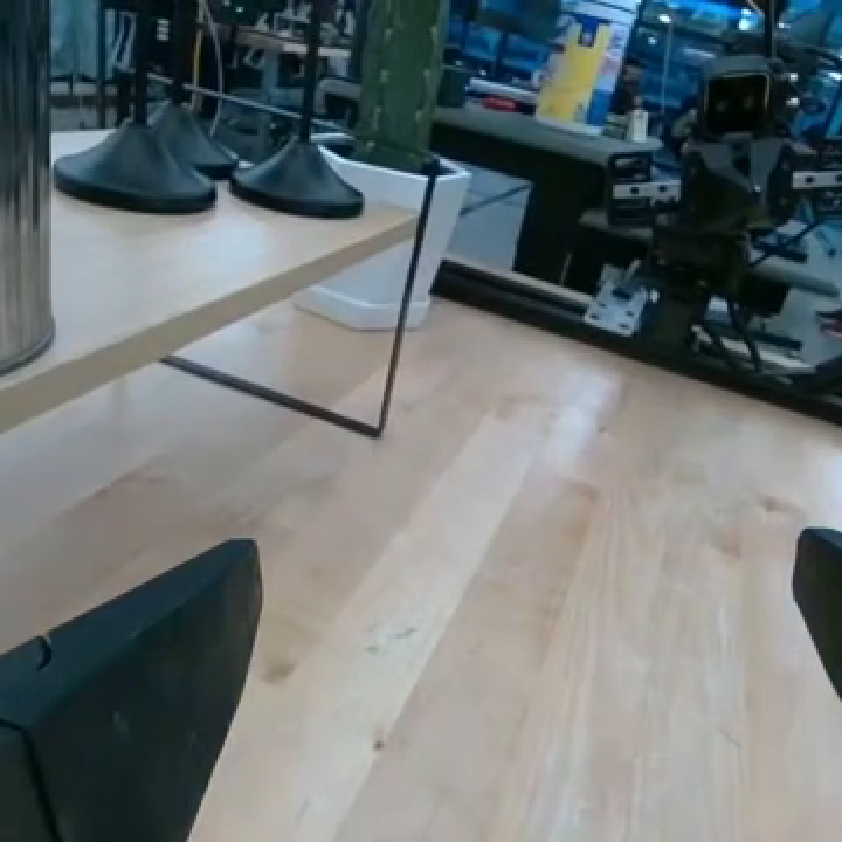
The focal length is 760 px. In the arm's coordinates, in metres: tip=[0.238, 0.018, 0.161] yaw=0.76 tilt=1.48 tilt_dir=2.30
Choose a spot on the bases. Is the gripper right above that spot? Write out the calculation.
Bases: pixel (321, 178)
Going straight down, the gripper lands: below the picture
Gap right in the picture ~ -0.078 m
Gap up in the picture ~ 0.307 m
Picture right, in the arm's axes = (cos(yaw), sin(yaw)) = (cos(0.76), sin(0.76)) = (0.725, 0.689)
Picture up, in the arm's axes = (-sin(yaw), cos(yaw)) = (-0.689, 0.725)
Move = gap right * picture right + gap up * picture up = -0.078 * (0.725, 0.689) + 0.307 * (-0.689, 0.725) = (-0.268, 0.169) m
Goal = tip + move = (0.238, 0.018) + (-0.268, 0.169) = (-0.030, 0.187) m
Distance to move = sqrt((-0.268)**2 + 0.169**2) = 0.317 m
Lined up (within 0.02 m)? 0.317 >= 0.02, so no
